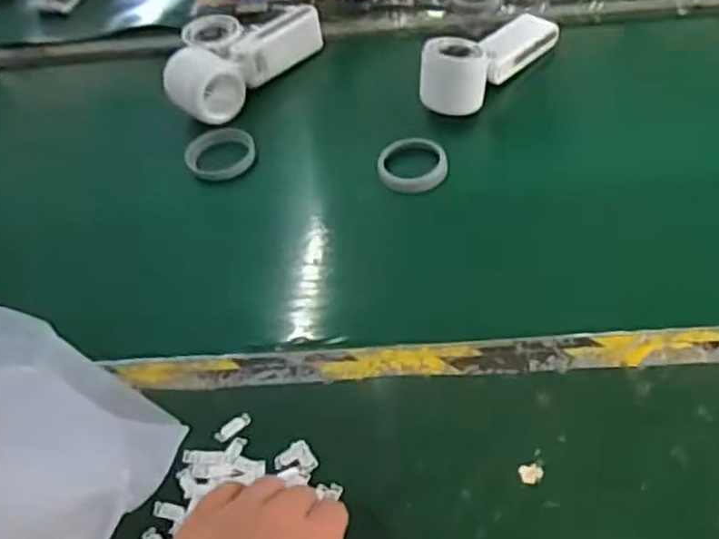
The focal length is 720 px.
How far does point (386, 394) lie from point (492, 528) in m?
0.115

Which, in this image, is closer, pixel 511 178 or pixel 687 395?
pixel 687 395

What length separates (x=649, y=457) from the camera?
40.7 cm

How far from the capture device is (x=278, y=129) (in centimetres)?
80.1

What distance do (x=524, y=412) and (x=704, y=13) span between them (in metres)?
0.532

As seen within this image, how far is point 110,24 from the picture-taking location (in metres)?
0.908

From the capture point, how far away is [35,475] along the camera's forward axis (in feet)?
1.466

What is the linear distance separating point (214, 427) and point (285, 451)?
5.4cm

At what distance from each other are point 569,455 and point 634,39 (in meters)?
0.921

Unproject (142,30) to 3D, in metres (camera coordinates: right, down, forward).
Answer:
(-0.240, -0.275, 0.920)

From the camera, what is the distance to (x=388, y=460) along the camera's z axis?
0.442 m

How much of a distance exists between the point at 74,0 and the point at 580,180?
786 millimetres

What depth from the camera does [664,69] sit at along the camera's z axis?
115.5 cm

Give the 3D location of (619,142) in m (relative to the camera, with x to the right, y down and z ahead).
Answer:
(0.460, -0.221, 1.213)

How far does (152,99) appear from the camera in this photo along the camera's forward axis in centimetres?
90.8

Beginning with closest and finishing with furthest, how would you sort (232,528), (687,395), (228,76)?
(232,528), (687,395), (228,76)

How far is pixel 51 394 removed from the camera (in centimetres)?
47.1

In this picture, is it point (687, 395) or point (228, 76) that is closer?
point (687, 395)

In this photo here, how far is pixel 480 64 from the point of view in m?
0.652

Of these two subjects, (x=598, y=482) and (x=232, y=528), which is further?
(x=598, y=482)

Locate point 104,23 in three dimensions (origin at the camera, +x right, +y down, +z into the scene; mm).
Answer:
(-278, -276, 908)

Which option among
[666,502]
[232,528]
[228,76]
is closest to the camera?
[232,528]

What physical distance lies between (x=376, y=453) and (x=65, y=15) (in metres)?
0.681
